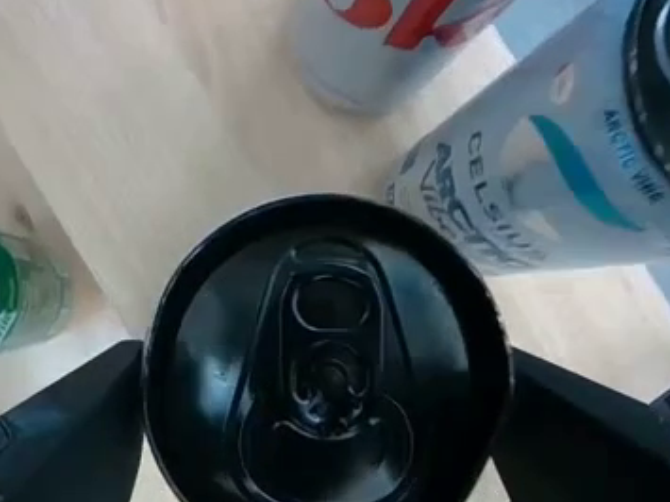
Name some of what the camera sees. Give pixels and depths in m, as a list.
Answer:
- black can (318, 378): 0.089 m
- silver-and-red can (412, 10): 0.166 m

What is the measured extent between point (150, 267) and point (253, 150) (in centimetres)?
6.3

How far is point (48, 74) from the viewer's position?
0.23 metres

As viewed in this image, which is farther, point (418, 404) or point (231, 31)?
point (231, 31)

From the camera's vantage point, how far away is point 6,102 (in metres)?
0.23

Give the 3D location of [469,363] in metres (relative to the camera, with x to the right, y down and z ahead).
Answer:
(0.021, 0.018, 0.098)

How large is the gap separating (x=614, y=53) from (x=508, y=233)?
57mm

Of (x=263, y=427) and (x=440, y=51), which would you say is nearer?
(x=263, y=427)

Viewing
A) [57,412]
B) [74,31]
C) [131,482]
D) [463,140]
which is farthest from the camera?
[74,31]

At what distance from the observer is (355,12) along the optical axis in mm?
178

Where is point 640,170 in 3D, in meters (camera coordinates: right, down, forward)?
(0.050, -0.013, 0.108)

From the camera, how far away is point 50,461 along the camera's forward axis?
0.07 m

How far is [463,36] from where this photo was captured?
0.19 metres

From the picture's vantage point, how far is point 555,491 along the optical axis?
0.09m

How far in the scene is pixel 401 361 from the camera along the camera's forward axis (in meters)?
0.09

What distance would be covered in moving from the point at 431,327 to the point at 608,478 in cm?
3.2

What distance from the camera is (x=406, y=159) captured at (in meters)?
0.22

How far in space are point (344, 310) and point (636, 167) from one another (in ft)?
0.18
